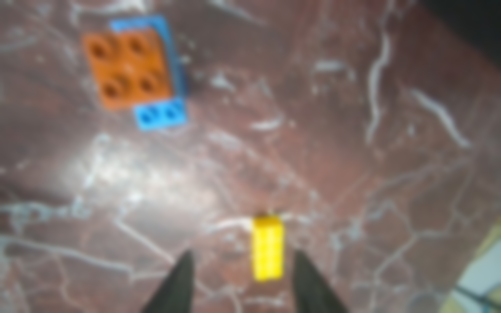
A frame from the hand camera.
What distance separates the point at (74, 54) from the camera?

16.1 cm

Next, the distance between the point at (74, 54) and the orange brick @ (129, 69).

12.6 cm

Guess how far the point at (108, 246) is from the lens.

21.2 cm

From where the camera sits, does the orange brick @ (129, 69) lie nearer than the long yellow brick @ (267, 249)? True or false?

true

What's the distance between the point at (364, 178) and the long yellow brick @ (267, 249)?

14.5 cm

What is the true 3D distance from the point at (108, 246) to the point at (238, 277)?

15.4 cm

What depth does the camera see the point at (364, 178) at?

25.5 cm

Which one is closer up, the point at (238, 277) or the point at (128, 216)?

the point at (128, 216)

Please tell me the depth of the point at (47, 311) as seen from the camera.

21.7 cm

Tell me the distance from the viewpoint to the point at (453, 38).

22.8 cm

